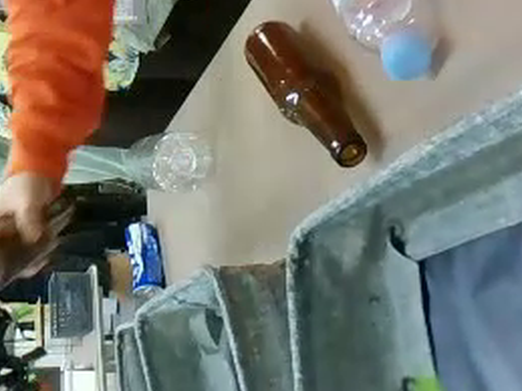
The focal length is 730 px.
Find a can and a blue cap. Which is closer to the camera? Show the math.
Can: pixel (142, 238), depth ≈ 122.1 cm
Blue cap: pixel (406, 47), depth ≈ 43.7 cm
Compare the depths: 43.7 < 122.1
Closer to the camera: blue cap
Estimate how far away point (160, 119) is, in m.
1.353
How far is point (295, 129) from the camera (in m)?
0.679
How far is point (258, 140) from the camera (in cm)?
77.1
